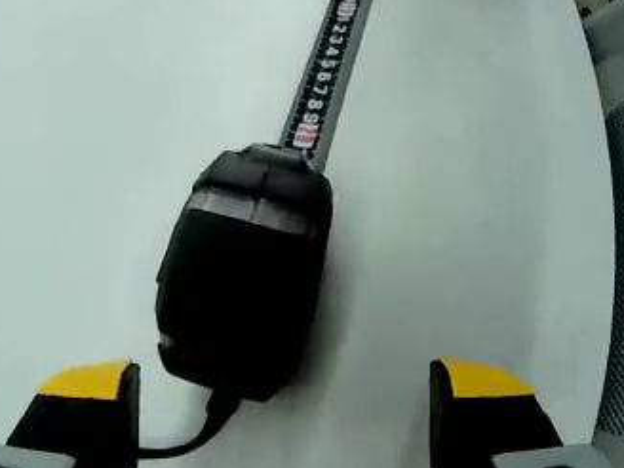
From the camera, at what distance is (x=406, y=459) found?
17.3cm

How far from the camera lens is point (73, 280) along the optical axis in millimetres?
177

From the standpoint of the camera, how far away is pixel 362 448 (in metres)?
0.173

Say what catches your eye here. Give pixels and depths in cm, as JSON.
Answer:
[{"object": "black tape measure case", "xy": [246, 261], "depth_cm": 10.4}]

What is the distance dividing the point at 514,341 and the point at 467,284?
4.4 cm

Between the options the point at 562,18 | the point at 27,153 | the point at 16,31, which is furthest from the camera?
the point at 562,18

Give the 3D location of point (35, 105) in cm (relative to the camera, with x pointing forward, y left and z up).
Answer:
(20.0, 17.5, 7.6)

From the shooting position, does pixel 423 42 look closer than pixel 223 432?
No

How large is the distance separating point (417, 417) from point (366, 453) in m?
0.030

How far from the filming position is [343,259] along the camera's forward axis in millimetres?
196

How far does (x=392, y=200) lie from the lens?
20.8cm

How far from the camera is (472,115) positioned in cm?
23.1

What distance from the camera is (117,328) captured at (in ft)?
0.570

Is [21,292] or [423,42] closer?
[21,292]

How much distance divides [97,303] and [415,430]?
16.7cm

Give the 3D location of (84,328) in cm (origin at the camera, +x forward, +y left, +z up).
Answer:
(17.1, 11.0, -5.0)

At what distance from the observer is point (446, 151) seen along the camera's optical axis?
221mm

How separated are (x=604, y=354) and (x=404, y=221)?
0.533 ft
